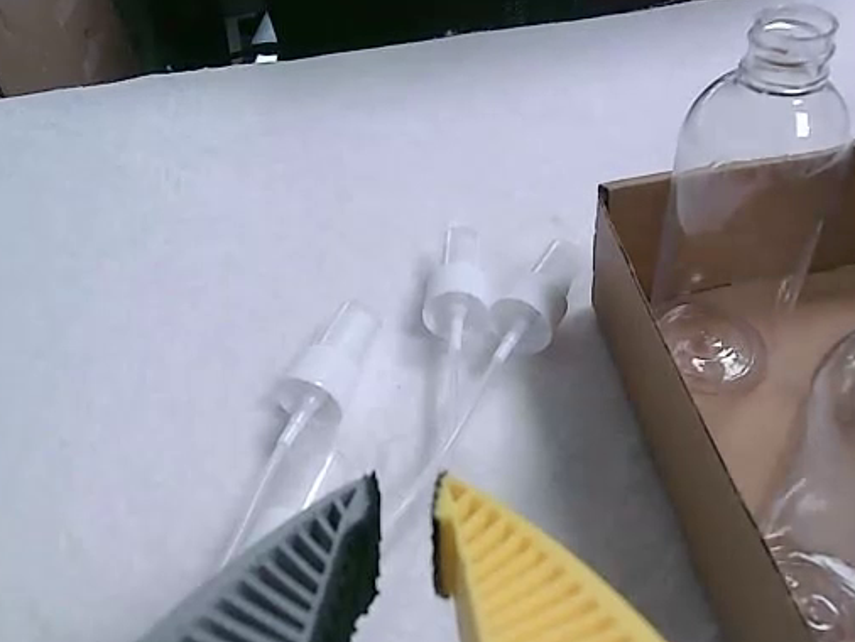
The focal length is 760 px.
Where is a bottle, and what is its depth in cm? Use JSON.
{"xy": [744, 220], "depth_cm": 20.2}
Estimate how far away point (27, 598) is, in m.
0.218
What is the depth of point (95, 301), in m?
0.307
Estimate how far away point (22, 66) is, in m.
1.247
